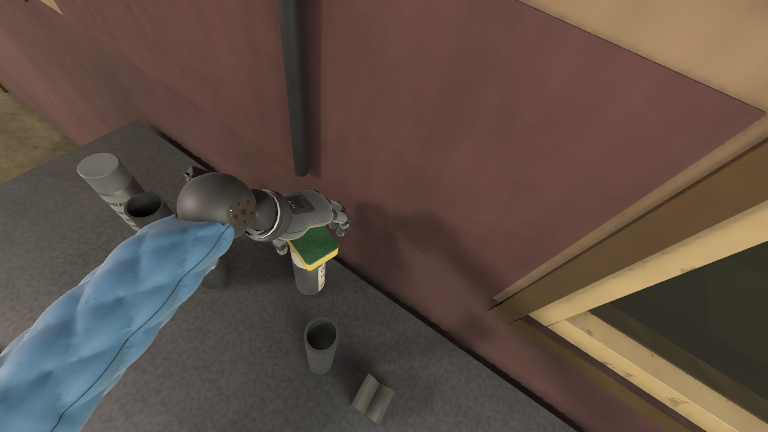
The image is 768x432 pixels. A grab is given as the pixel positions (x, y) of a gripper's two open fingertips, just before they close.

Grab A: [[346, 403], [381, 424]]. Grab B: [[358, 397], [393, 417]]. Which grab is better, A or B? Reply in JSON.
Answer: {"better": "A", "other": "finger_hits_object"}

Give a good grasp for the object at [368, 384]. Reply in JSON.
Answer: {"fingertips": [[354, 386], [388, 411]]}

